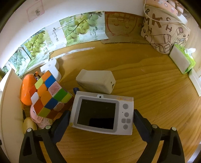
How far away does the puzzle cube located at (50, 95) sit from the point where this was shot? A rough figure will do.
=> approximately 8 centimetres
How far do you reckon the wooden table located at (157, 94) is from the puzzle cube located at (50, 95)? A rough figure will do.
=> approximately 19 centimetres
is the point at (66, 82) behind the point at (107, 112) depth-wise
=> yep
